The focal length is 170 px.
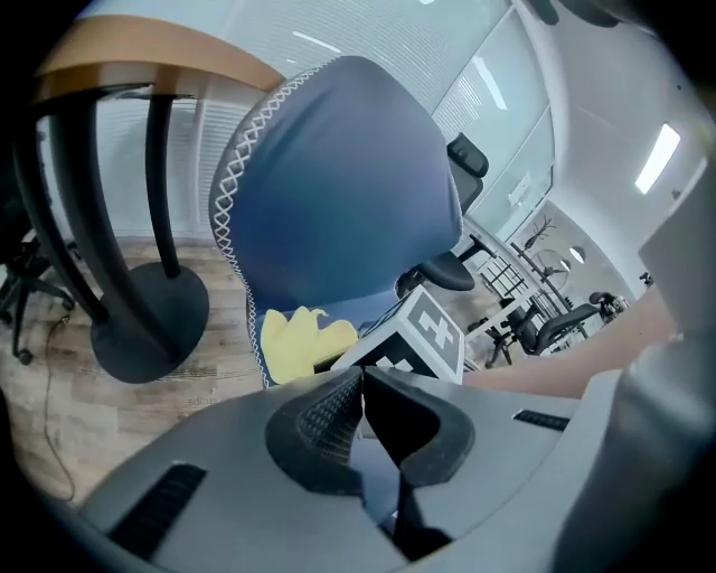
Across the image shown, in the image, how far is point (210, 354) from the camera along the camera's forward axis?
46.9 cm

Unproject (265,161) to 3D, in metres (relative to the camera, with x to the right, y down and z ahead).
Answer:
(-0.066, -0.088, 0.094)

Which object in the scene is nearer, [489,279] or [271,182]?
[271,182]

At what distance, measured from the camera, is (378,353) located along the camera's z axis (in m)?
0.097

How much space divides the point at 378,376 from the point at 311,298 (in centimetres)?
22.8

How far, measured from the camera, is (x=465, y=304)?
1.750m

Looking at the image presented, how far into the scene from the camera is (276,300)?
0.250 metres

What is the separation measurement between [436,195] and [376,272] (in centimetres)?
20.0

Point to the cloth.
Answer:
(297,340)

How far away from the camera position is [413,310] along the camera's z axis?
10.6cm

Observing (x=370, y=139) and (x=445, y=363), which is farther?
(x=370, y=139)

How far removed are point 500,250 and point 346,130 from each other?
133.8 centimetres

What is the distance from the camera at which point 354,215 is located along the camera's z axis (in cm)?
21.6

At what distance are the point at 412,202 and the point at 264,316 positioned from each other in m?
0.312

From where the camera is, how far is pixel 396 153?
7.60 inches

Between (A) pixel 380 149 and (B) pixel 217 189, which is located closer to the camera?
(B) pixel 217 189

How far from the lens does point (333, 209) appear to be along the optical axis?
19.2 cm

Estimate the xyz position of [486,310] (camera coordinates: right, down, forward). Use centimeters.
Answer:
(173.2, 33.4, 196.1)
